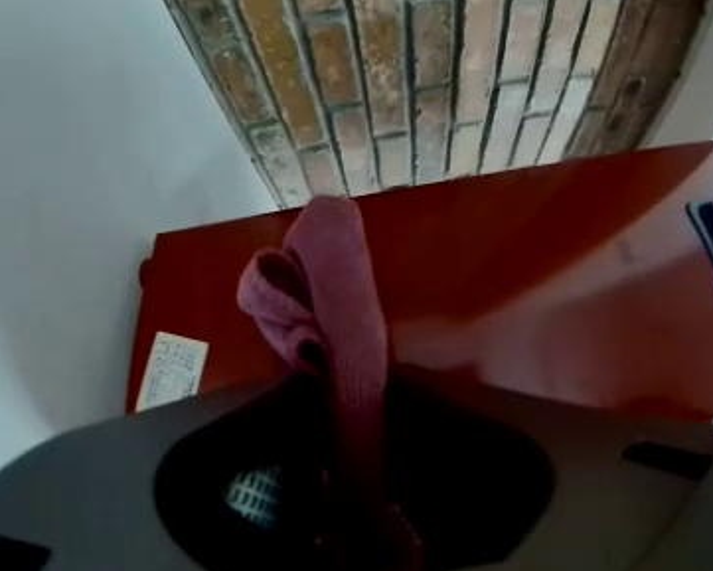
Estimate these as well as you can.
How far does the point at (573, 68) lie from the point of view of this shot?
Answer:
approx. 11.2 in
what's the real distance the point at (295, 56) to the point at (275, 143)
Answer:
approx. 5.4 in
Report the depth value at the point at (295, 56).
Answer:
approx. 10.4 in
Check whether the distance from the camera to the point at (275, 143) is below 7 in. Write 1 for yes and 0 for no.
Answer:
0
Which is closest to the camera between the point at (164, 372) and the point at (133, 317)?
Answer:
the point at (164, 372)
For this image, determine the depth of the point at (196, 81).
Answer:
approx. 10.0 in
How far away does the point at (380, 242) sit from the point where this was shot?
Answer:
approx. 6.5 in
